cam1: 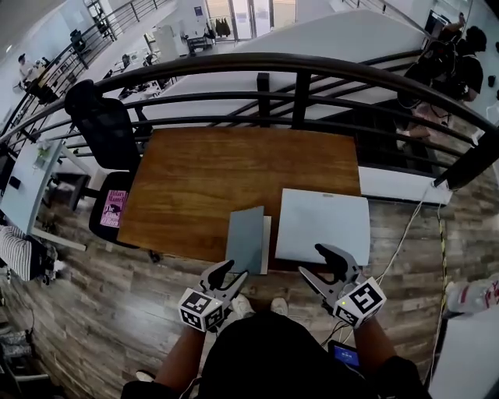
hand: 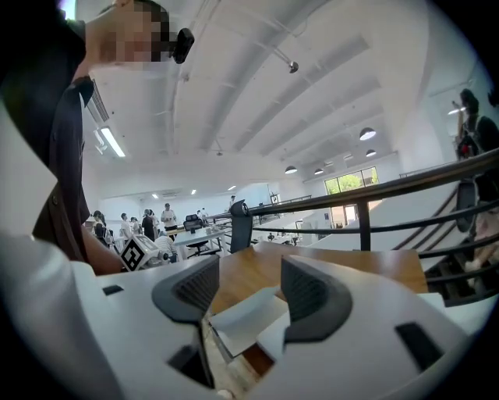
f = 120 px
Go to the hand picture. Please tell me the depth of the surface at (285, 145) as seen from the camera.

~16.1 feet

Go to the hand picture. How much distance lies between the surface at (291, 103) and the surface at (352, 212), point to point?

~20.9 feet

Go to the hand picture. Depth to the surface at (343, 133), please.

~13.2 feet

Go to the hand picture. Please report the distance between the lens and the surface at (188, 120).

~8.4 feet

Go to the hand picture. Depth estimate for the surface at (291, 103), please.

~8.6 feet

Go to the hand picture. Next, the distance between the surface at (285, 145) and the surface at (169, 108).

~14.8 feet

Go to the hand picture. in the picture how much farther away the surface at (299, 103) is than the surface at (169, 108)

~2.8 feet

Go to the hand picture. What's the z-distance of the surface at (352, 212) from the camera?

~17.5 feet

